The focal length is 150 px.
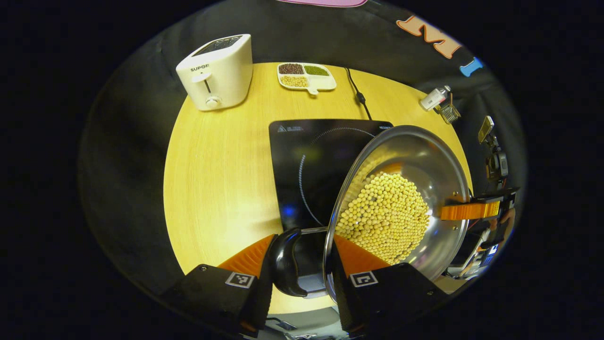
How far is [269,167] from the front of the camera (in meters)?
0.259

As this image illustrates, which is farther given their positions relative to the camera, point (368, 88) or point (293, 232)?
point (368, 88)

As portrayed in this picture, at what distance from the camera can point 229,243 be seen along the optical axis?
206 mm

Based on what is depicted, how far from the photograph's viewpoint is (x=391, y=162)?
0.181 meters

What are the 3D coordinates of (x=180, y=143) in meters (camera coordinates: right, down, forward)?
(-0.267, -0.074, 0.241)

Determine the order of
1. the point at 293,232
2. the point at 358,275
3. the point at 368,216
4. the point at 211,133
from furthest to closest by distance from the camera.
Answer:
the point at 211,133 > the point at 368,216 > the point at 293,232 > the point at 358,275

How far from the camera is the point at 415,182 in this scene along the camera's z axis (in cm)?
19.4

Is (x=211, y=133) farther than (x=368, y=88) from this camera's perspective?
No

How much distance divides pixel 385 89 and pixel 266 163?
0.514 meters

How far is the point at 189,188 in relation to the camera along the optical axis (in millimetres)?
221

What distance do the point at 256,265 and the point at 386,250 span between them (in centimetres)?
18.9

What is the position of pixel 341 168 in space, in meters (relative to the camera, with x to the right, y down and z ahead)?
(0.060, -0.009, 0.231)

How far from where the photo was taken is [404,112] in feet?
1.268

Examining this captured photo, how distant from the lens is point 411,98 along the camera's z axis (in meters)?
0.433

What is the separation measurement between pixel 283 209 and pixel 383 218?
14.3 centimetres

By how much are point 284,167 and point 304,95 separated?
236 millimetres

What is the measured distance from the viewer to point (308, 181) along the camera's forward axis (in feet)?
0.720

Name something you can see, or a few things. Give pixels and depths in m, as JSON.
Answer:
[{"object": "cooktop", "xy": [306, 161], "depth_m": 0.228}, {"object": "wooden table", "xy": [217, 179], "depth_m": 0.237}]
